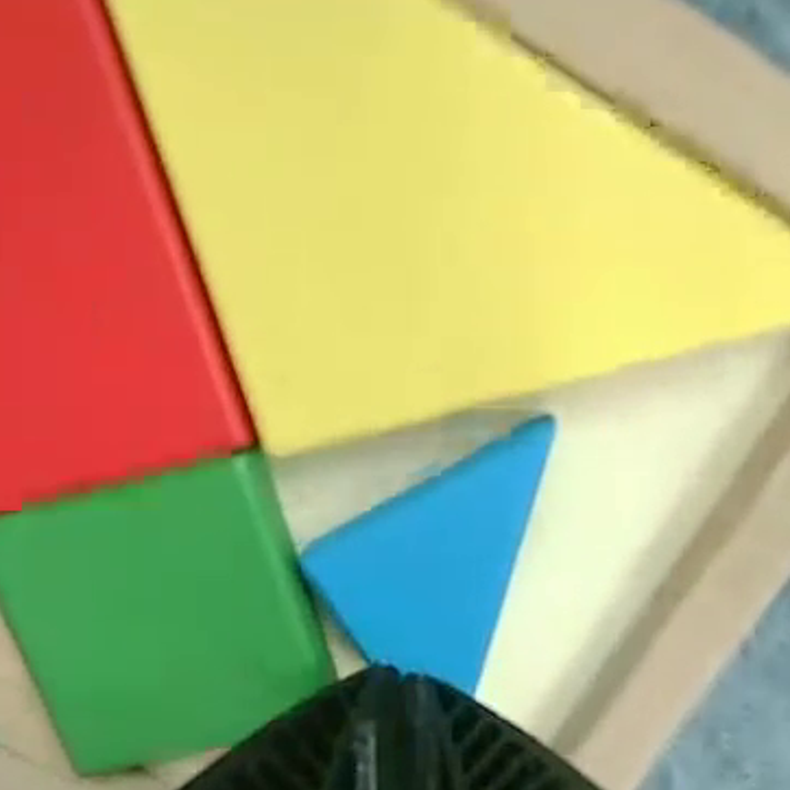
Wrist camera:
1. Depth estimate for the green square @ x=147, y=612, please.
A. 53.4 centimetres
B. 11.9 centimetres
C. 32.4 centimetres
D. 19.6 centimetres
B. 11.9 centimetres
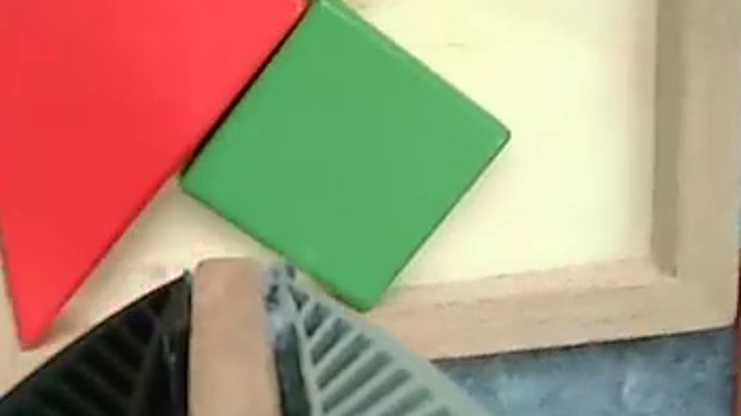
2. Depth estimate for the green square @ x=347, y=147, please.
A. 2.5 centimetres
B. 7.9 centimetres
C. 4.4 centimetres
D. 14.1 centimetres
D. 14.1 centimetres
